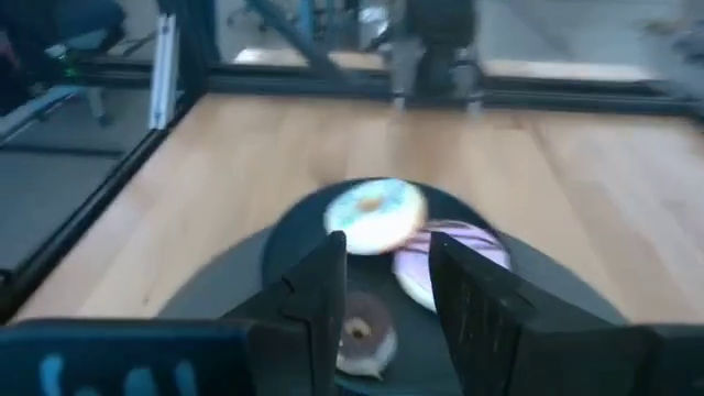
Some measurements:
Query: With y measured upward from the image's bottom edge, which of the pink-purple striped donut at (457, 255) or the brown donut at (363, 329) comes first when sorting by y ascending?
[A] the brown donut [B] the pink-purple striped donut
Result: [A] the brown donut
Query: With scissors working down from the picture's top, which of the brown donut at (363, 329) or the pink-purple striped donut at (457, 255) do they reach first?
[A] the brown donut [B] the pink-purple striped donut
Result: [B] the pink-purple striped donut
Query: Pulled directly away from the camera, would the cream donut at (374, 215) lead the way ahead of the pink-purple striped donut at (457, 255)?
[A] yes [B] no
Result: [A] yes
